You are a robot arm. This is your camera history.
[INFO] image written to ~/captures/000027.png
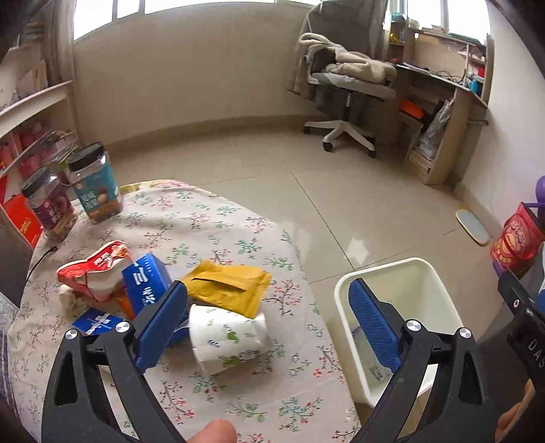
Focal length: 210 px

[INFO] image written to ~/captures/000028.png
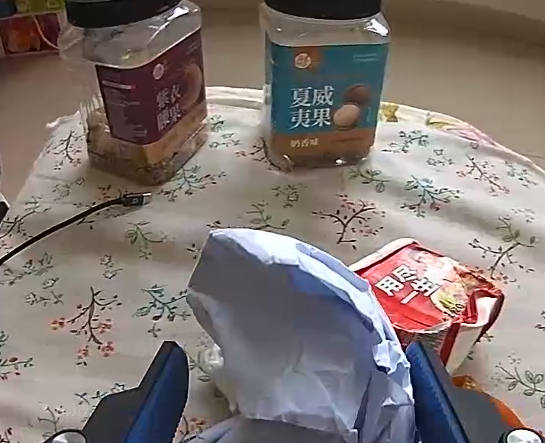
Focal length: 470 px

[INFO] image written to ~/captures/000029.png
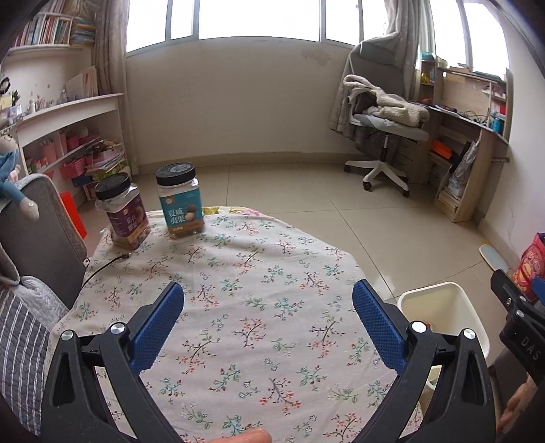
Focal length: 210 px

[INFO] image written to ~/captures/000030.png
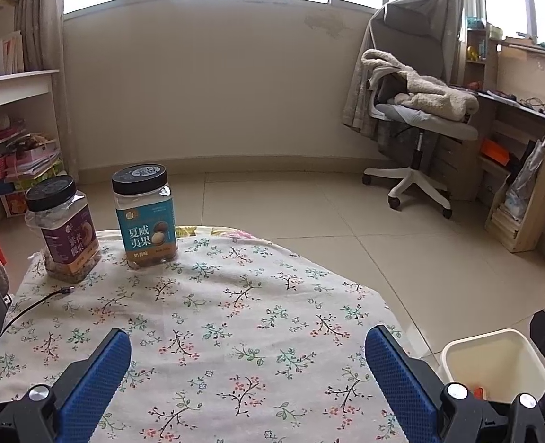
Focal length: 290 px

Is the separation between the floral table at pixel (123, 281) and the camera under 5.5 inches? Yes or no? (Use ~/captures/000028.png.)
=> No.
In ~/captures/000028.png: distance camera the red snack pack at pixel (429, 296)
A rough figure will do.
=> 10 inches.
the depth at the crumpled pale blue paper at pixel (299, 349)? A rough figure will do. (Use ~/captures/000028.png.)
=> 4 inches.
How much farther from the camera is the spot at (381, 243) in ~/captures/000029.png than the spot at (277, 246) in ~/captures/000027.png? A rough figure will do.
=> 21 inches.
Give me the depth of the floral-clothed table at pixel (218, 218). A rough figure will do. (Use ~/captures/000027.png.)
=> 15 inches.
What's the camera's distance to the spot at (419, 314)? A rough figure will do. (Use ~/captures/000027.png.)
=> 12 inches.
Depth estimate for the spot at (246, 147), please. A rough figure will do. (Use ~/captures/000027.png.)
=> 49 inches.
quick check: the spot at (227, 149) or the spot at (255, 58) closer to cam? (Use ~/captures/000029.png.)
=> The spot at (255, 58).
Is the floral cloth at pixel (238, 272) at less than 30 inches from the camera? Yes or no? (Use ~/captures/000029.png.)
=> Yes.
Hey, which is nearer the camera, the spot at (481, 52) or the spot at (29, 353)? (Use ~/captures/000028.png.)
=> The spot at (29, 353).
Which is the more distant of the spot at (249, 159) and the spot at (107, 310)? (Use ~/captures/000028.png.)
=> The spot at (249, 159).
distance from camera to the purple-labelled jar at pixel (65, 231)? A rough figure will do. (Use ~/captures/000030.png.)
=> 15 inches.
